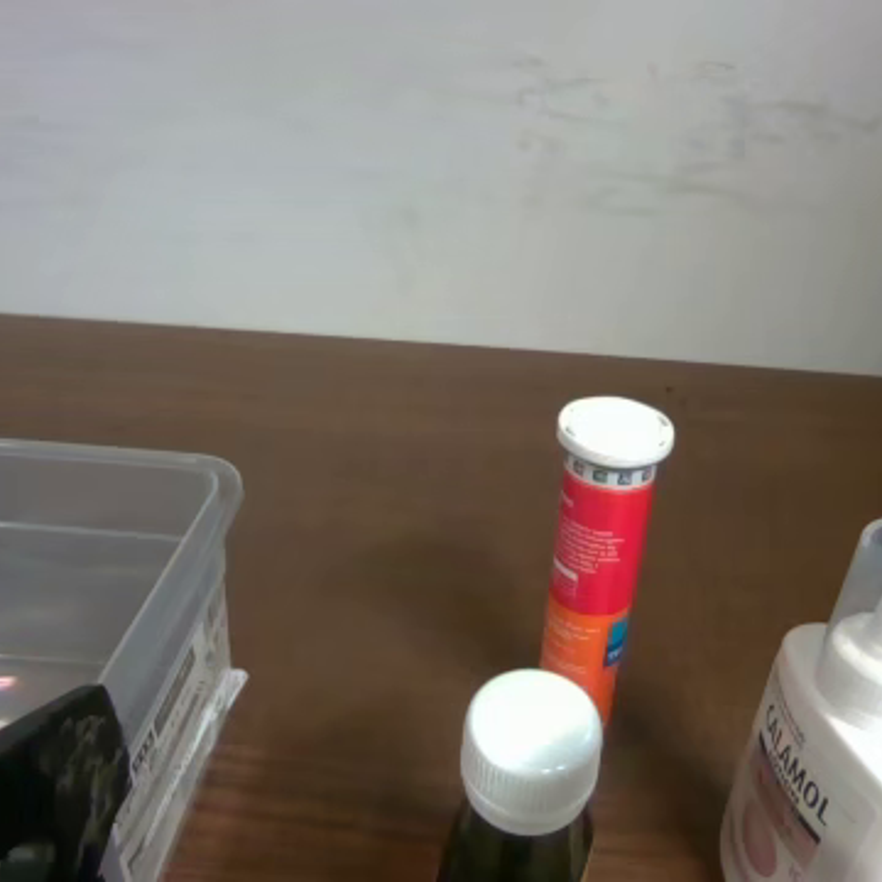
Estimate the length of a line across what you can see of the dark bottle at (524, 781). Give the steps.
Actual size ≈ 2.6 cm
Endpoints: (462, 770), (589, 794)
Size in the image = √((589 - 462)² + (794 - 770)²) = 129 px
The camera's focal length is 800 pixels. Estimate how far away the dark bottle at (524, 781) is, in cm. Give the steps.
Depth = focal length · actual size / size in the image = 800 · 2.6 / 129 = 16.1 cm
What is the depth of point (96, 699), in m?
0.086
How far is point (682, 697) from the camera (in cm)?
31.9
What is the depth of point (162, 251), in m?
0.599
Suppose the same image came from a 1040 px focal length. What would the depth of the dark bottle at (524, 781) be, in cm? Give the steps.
Depth = focal length · actual size / size in the image = 1040 · 2.6 / 129 = 21.0 cm
